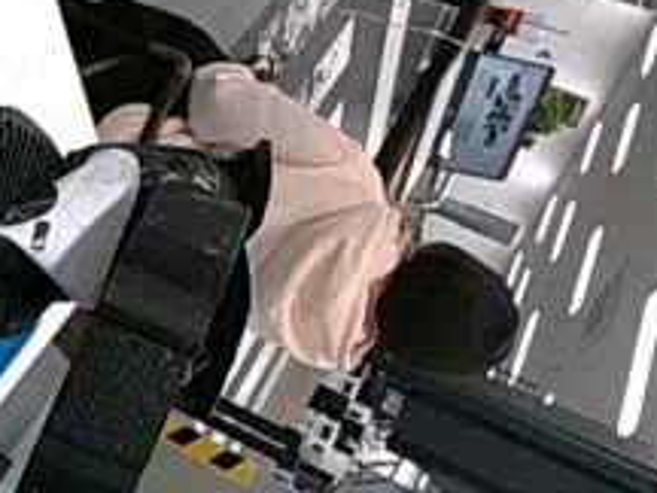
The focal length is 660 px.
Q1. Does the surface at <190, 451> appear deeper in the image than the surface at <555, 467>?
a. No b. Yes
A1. b. Yes

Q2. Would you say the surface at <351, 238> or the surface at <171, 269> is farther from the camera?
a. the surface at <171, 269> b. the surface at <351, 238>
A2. b. the surface at <351, 238>

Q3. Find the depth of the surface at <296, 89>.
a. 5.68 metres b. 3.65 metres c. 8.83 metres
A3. b. 3.65 metres

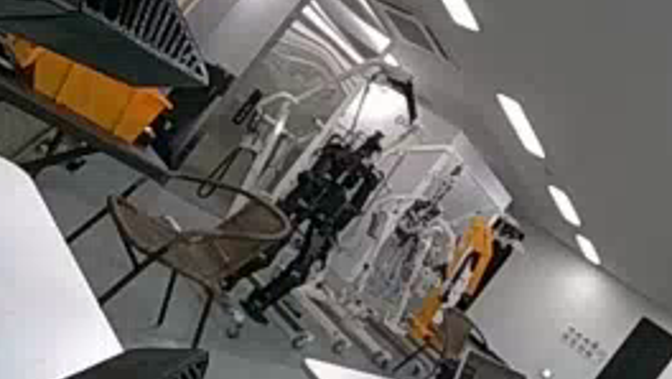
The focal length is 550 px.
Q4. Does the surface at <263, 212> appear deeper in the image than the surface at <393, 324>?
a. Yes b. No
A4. b. No

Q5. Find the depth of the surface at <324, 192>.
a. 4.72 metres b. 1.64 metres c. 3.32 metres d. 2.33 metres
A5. c. 3.32 metres

